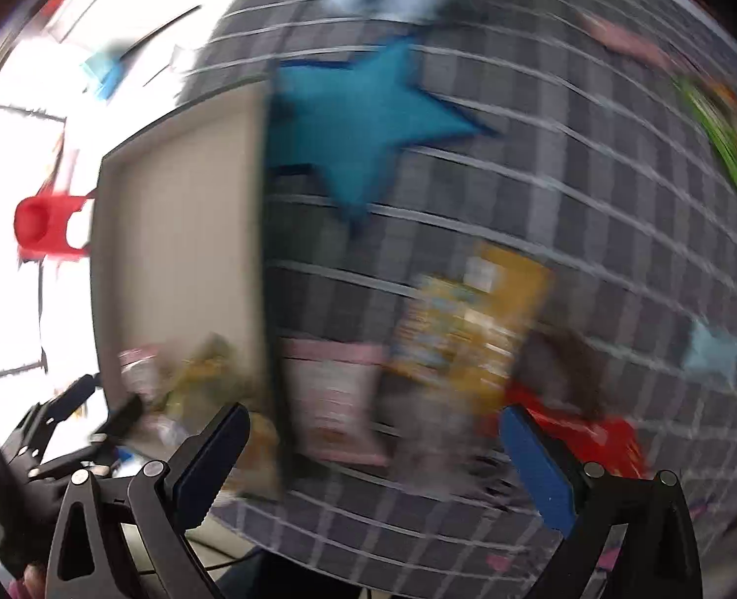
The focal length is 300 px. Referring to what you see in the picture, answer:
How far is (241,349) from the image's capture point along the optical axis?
0.194 metres

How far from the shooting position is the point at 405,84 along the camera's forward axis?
0.522 feet

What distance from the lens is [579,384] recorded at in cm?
14.9

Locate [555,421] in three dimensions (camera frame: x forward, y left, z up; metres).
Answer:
(0.150, -0.115, -0.074)

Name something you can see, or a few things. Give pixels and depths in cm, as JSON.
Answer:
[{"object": "grey checked cover", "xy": [616, 202], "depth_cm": 13.5}, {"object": "yellow pack", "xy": [469, 325], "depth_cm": 16.2}]

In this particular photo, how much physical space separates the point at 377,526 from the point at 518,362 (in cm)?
16.1

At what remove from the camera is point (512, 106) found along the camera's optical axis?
0.145 metres

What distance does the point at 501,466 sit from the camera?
161 millimetres

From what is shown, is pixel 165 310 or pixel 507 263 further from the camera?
pixel 165 310

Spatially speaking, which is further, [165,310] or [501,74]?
[165,310]

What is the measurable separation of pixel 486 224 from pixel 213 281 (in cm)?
18.3

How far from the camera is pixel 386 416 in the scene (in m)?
0.176

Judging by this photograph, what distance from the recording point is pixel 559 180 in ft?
0.471

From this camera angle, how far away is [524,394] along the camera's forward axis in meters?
0.157

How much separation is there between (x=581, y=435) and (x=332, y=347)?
0.175 meters

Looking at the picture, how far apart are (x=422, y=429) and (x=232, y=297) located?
0.152 m

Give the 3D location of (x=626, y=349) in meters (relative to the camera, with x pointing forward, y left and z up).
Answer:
(0.140, -0.166, -0.030)
